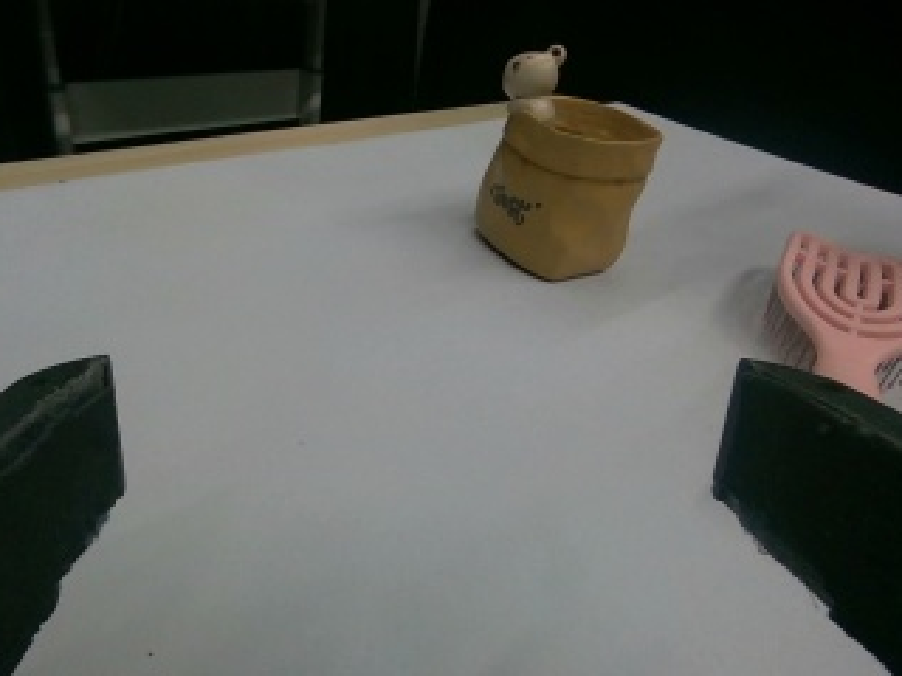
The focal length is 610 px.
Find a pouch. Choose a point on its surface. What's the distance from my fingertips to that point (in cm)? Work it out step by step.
Where the fingertips would meet: at (415, 378), depth ≈ 11.4 cm
Pouch: at (567, 192), depth ≈ 29.9 cm
Ahead = object depth - fingertip depth = 29.9 - 11.4 = 18.5 cm
Right of the fingertips ≈ 9.0 cm
Down from the fingertips ≈ -7.9 cm
Total distance = √(ahead² + right² + down²) = √(18.5² + 9.0² + (-7.9)²) = 22.0 cm
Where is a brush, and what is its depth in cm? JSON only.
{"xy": [861, 311], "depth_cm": 27.5}
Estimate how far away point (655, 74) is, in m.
1.340
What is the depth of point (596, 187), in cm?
29.6
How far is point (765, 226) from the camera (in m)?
0.429
